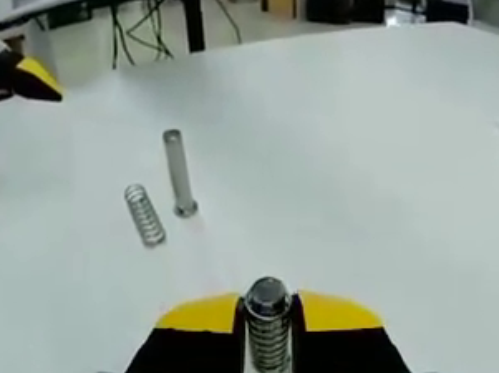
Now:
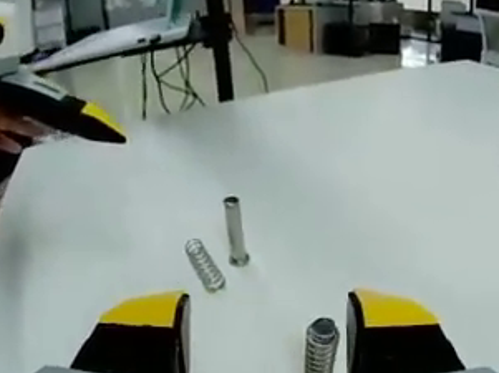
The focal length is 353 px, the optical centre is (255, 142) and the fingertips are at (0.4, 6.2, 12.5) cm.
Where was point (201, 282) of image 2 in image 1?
[139, 235]
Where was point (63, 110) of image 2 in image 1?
[1, 65]
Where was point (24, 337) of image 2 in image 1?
out of view
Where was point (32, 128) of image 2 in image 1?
out of view
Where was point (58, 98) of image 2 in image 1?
out of view
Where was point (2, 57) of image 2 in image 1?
out of view
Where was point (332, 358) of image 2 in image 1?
[284, 338]
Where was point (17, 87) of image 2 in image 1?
out of view
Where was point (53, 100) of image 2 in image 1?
out of view
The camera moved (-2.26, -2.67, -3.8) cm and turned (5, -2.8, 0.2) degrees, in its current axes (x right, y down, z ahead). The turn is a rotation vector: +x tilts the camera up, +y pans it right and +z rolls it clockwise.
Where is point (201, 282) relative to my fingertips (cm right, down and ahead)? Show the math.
In image 1: (139, 235)
Lens distortion: small
Corrected for the turn = (139, 235) rotated by (-5, 2.8, -0.2) degrees = (155, 268)
Disparity in x = 155 - 201 = -46 px
Pixels from centre = 155 - 255 = -100 px
Depth = (focal length * move right - pixels from centre * move ahead) / disparity = (353 * (-2.26) - (-100) * (-3.8)) / (-46) = (-797.78 - 380) / (-46) = -1177.78 / (-46) = 25.6 cm
Right of the camera ~ -4.2 cm
Down from the camera ~ 10.9 cm
From the fingertips = (right, down, depth) - fingertips = (-4.2, 10.9, 25.6) - (0.4, 6.2, 12.5) = (-4.6, 4.7, 13.1) cm
Would the fingertips close on that exact spot? no
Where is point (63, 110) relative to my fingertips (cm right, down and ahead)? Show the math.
In image 1: (1, 65)
Lens distortion: too large to triangulate
Depth by eye ~ 24.5 cm
Right of the camera ~ -14.9 cm
Down from the camera ~ -2.5 cm
From the fingertips = (right, down, depth) - fingertips = (-14.9, -2.5, 24.5) - (0.4, 6.2, 12.5) = (-15.3, -8.7, 12.0) cm
Would the fingertips close on that exact spot? no
